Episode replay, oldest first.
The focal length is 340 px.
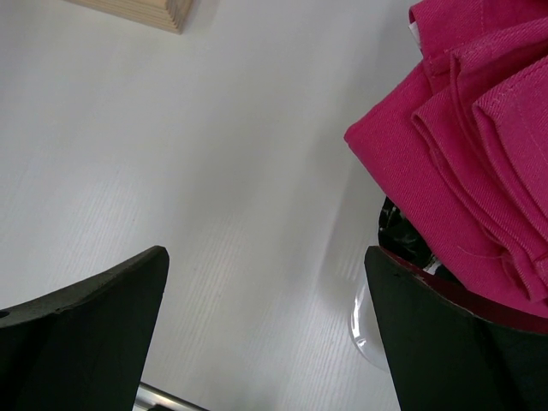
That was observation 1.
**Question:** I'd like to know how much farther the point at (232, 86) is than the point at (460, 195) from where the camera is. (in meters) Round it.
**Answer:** approximately 0.18 m

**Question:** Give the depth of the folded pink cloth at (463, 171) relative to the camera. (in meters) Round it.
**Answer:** approximately 0.20 m

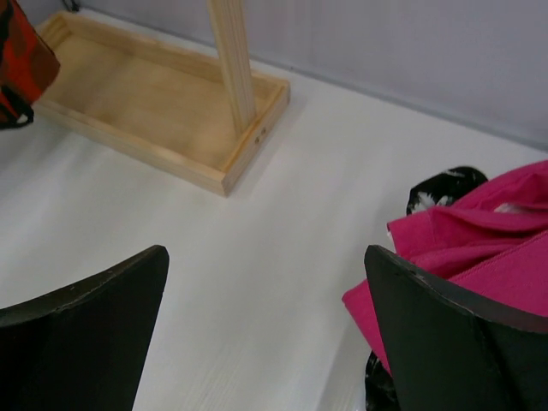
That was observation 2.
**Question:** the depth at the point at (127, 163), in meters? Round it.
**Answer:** approximately 0.59 m

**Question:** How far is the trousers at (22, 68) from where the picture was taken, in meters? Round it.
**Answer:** approximately 0.50 m

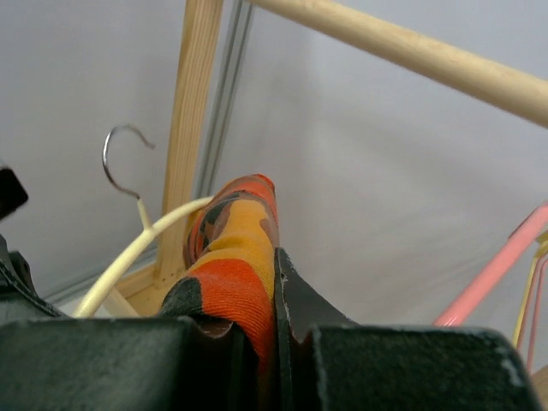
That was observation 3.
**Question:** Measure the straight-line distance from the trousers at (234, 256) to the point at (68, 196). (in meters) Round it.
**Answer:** approximately 0.60 m

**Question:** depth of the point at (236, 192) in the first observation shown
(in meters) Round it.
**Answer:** approximately 0.38 m

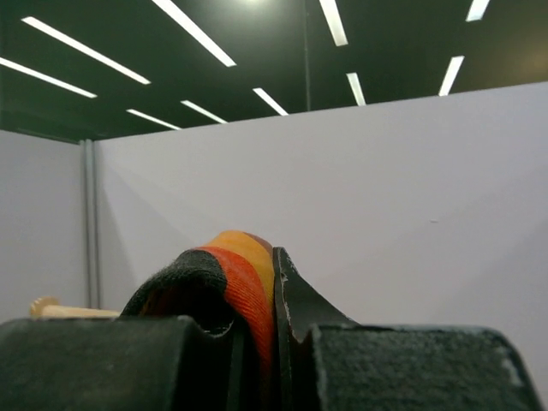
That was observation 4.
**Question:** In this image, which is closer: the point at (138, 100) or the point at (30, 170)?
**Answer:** the point at (30, 170)

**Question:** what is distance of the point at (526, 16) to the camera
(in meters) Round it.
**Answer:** approximately 2.82 m

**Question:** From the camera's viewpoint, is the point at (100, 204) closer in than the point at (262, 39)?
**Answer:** yes

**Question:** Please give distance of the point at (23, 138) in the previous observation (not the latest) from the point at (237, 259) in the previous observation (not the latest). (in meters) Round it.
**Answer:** approximately 0.53 m

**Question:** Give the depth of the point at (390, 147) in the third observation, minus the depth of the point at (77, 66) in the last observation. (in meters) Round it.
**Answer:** -2.81 m

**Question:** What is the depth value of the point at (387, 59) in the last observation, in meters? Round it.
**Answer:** approximately 3.34 m

